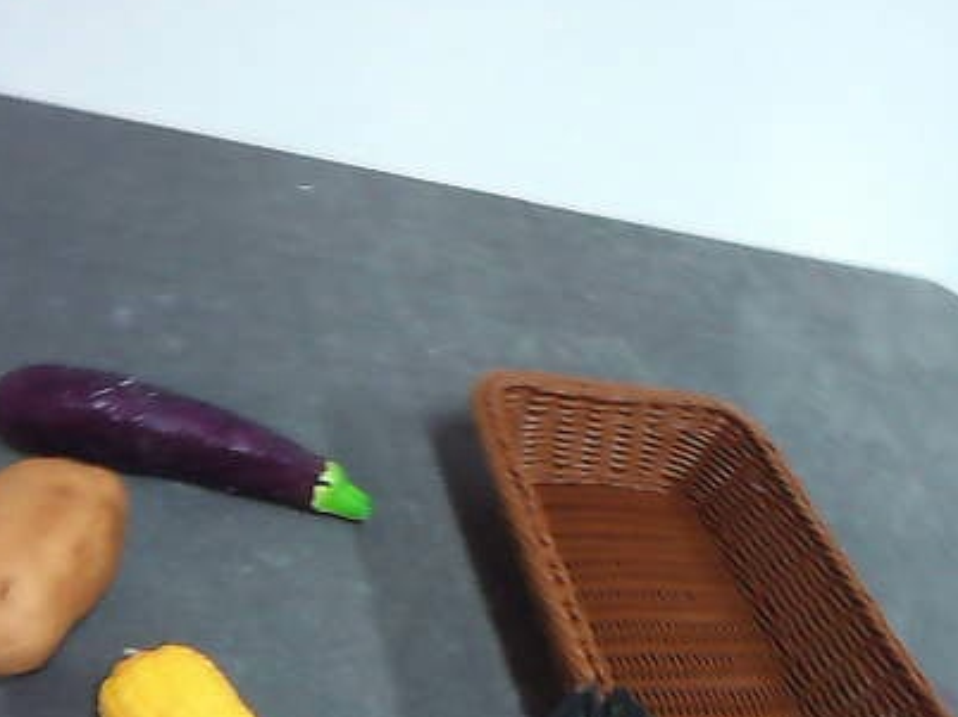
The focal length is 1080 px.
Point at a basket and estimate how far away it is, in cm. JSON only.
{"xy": [694, 587], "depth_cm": 60.6}
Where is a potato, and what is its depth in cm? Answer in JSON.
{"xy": [22, 553], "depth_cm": 38.3}
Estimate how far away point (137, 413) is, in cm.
48.1
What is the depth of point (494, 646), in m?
0.518
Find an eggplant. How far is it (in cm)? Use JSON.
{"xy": [122, 422], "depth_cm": 47.8}
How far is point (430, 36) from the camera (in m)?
0.775
